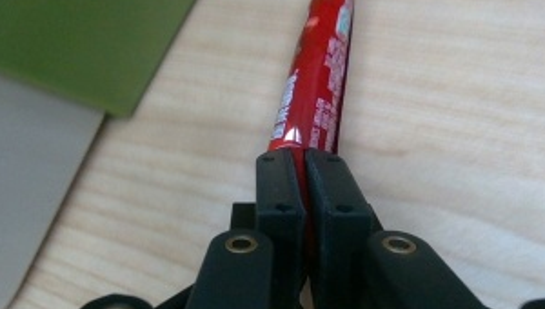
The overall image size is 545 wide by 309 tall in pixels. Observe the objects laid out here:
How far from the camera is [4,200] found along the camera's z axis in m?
0.10

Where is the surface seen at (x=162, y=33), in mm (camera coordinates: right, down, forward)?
(-43, -47, 152)

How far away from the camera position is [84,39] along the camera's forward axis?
113 mm

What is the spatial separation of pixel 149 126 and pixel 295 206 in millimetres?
84

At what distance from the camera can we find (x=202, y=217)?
12.2 cm

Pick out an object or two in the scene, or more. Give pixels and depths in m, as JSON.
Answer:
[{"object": "green lid", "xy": [44, 9], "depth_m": 0.098}]

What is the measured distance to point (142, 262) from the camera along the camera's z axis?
0.382ft

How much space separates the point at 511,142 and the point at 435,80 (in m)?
0.03

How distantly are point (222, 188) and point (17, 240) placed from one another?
6.1 centimetres

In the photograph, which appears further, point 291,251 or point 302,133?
point 302,133

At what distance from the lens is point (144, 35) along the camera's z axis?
0.14m

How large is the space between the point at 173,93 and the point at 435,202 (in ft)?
0.32

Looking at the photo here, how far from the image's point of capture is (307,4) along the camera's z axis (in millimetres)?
167

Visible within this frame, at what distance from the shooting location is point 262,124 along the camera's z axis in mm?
138

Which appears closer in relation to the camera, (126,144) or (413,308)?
(413,308)

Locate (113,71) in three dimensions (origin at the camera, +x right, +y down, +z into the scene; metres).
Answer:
(-0.052, -0.027, 0.129)

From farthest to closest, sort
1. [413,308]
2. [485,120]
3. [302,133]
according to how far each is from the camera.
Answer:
[485,120] → [302,133] → [413,308]

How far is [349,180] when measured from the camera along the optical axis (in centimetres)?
8.5
